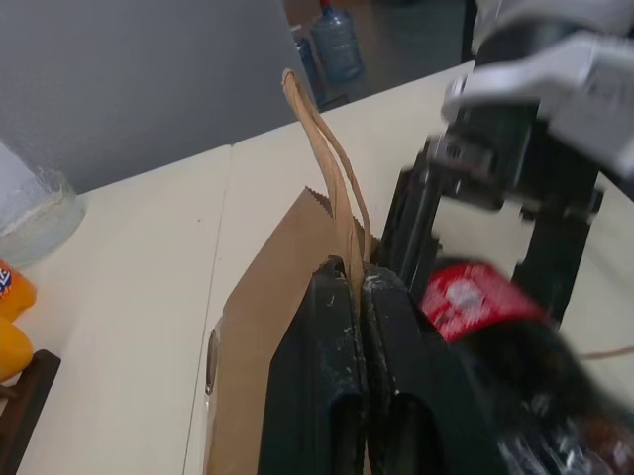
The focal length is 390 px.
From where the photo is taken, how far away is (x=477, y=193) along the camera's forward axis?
146 mm

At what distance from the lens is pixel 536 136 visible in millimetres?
134

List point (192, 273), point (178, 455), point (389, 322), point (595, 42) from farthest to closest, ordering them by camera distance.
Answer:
point (192, 273)
point (178, 455)
point (595, 42)
point (389, 322)

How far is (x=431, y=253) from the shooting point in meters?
0.136

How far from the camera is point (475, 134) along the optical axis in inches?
5.58

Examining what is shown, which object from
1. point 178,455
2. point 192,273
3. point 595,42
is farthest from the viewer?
point 192,273

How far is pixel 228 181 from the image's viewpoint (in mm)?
528

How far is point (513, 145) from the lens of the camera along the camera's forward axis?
0.443ft

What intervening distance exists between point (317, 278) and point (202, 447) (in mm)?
262

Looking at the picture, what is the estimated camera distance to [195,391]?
31.6 centimetres

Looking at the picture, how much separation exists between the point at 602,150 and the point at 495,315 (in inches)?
2.56

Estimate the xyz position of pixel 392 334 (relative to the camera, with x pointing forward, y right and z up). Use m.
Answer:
(0.064, 0.012, -0.016)

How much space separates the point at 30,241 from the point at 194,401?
1.236 ft

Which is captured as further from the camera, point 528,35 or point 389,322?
point 528,35

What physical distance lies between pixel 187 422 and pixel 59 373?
0.169 metres

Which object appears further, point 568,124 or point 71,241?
point 71,241

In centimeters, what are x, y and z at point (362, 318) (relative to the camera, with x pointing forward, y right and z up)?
(7.3, 0.8, -1.5)

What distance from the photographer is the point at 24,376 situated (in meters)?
0.360

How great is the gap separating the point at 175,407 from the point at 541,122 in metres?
0.313

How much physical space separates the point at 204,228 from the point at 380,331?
1.407ft

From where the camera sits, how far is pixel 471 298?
0.451ft

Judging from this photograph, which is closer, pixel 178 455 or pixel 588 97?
pixel 588 97

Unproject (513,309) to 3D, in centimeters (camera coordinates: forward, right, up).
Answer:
(13.5, 6.8, -2.4)
